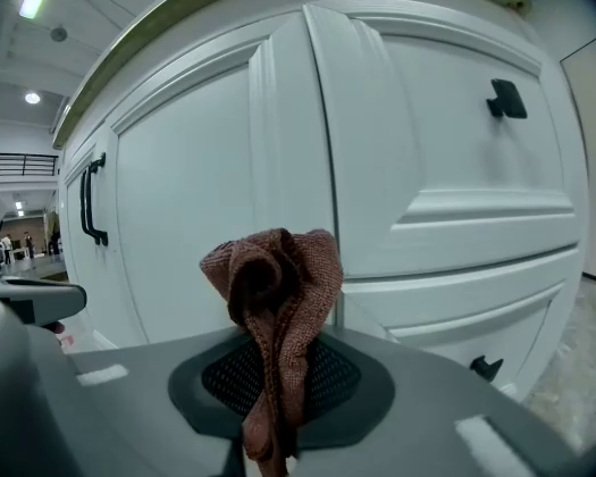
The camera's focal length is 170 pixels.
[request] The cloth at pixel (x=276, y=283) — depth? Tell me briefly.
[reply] 7.7 cm, roughly.
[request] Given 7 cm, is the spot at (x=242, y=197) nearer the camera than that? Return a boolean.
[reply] False
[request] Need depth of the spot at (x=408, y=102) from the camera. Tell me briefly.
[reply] I'd estimate 7.9 cm.
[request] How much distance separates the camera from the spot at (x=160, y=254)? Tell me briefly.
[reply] Roughly 13.4 cm from the viewpoint.
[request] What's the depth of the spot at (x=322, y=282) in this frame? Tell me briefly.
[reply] About 7.9 cm.
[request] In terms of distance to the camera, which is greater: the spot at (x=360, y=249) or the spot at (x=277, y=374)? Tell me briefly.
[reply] The spot at (x=360, y=249), I'd say.
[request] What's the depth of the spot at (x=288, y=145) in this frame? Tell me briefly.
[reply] Close to 9.8 cm.
